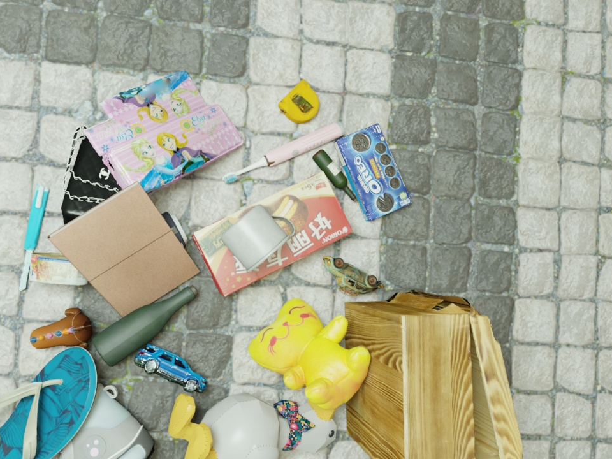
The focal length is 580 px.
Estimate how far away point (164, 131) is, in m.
0.87
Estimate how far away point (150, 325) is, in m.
0.89
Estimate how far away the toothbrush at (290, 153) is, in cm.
97.4
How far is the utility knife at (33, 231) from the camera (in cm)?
90.6
